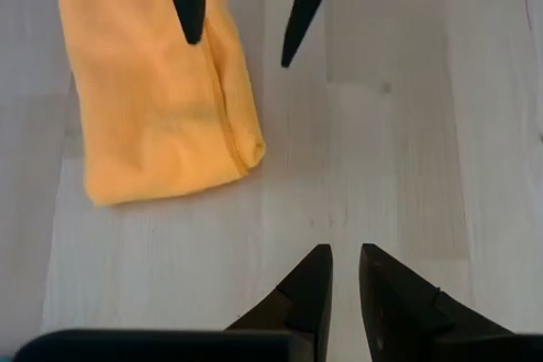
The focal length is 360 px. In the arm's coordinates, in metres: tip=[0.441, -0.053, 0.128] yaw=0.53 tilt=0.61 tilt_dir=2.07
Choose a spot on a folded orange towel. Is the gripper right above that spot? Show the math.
Folded orange towel: at (162, 110)
Spot straight below the gripper: (325, 280)
Gap right in the image: about -0.107 m
Gap up in the image: about 0.108 m
Image right, in the arm's axes = (cos(yaw), sin(yaw)) = (cos(0.53), sin(0.53)) = (0.863, 0.506)
Image up, in the arm's axes = (-sin(yaw), cos(yaw)) = (-0.506, 0.863)
Move = gap right * image right + gap up * image up = -0.107 * (0.863, 0.506) + 0.108 * (-0.506, 0.863) = (-0.147, 0.039) m
New position = tip + move = (0.441, -0.053) + (-0.147, 0.039) = (0.294, -0.014) m
Distance to move = sqrt((-0.147)^2 + 0.039^2) = 0.152 m
Lined up (within 0.02 m)? 0.152 >= 0.02, so no
